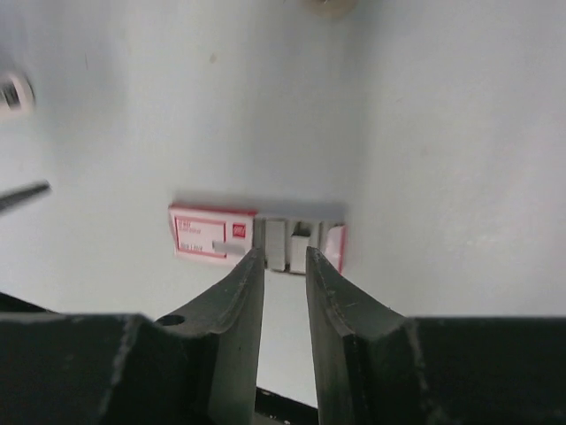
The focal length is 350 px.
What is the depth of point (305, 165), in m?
0.221
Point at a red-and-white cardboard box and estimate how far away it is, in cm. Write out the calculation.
Location: (210, 235)
Endpoints: (208, 261), (213, 208)
Apparent span = sqrt((213 - 208)^2 + (261 - 208)^2) = 53 px
True span: about 4.0 cm
Depth = focal length * true span / apparent span = 350 * 4.0 / 53 = 26.4 cm
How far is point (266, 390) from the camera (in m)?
0.284
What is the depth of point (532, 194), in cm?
18.6
